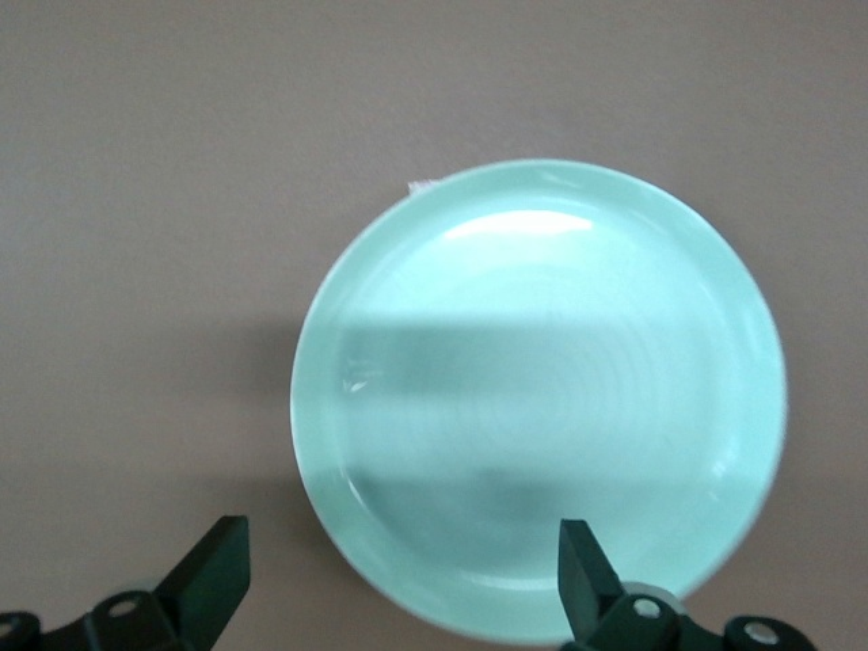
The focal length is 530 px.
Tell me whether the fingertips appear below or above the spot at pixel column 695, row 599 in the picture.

Above

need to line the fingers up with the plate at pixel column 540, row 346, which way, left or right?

Right

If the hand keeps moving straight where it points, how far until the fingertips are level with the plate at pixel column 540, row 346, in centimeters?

5.1cm

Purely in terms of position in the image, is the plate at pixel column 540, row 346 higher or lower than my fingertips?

Higher

